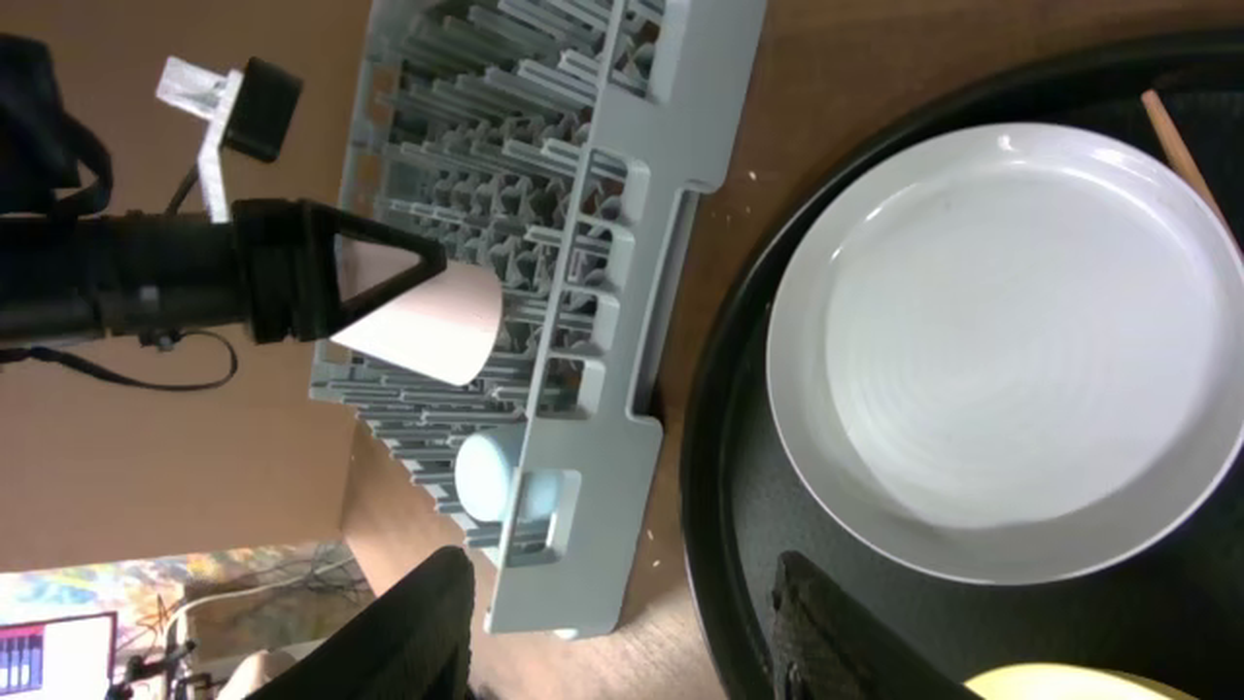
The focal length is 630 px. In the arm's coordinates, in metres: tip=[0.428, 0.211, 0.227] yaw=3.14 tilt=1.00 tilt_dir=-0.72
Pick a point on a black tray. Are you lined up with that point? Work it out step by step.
Black tray: pixel (1147, 619)
Going straight down, the gripper lands at: (1071, 505)
Error right in the image ≈ 0.018 m
Error up in the image ≈ -0.038 m
Image right, in the arm's axes = (cos(yaw), sin(yaw)) = (cos(3.14), sin(3.14)) = (-1.000, 0.002)
Image up, in the arm's axes = (-sin(yaw), cos(yaw)) = (-0.002, -1.000)
Move = error right × image right + error up × image up = 0.018 × (-1.000, 0.002) + (-0.038) × (-0.002, -1.000) = (-0.018, 0.038) m
New position = tip + move = (0.428, 0.211) + (-0.018, 0.038) = (0.410, 0.249) m
Distance to move = √((-0.018)² + 0.038²) = 0.042 m
Lined up (within 0.02 m)? 0.042 ≥ 0.02, so no
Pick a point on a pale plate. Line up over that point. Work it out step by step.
Pale plate: pixel (1007, 337)
Going straight down, the gripper lands at: (1071, 505)
Error right in the image ≈ -0.017 m
Error up in the image ≈ 0.068 m
Image right, in the arm's axes = (cos(yaw), sin(yaw)) = (cos(3.14), sin(3.14)) = (-1.000, 0.002)
Image up, in the arm's axes = (-sin(yaw), cos(yaw)) = (-0.002, -1.000)
Move = error right × image right + error up × image up = -0.017 × (-1.000, 0.002) + 0.068 × (-0.002, -1.000) = (0.017, -0.068) m
New position = tip + move = (0.428, 0.211) + (0.017, -0.068) = (0.445, 0.143) m
Distance to move = √(0.017² + (-0.068)²) = 0.070 m
Lined up already (within 0.02 m)? 0.070 ≥ 0.02, so no
